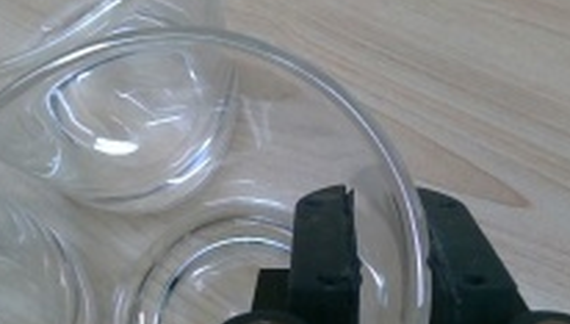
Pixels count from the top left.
### From where this photo was taken, how far away is the surface at <513, 261> in inches? No need to be exact. Number only.
6

### How far off is the surface at <197, 292> from whoever took this picture in inches? No need to be exact. Number only.
6

### Between the surface at <549, 128> and the surface at <535, 214>, how far is it in inches? No need to be exact. Number only.
1

